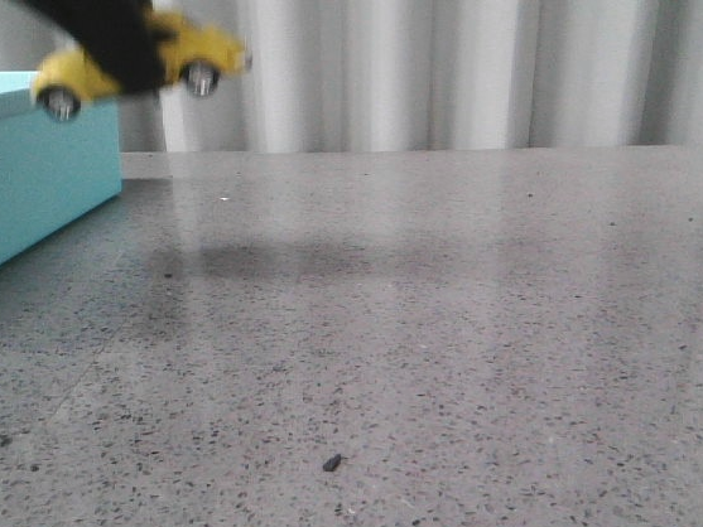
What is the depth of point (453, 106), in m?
0.752
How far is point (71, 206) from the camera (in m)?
0.464
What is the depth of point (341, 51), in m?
0.760
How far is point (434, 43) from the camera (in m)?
0.764
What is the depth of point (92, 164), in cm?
49.6
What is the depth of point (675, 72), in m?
0.737
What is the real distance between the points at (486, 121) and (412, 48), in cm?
11.7
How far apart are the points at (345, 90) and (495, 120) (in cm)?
19.5
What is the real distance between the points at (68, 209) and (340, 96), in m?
0.417
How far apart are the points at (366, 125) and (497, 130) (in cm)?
15.3
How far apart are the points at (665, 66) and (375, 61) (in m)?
0.360
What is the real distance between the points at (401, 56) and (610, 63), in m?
0.233
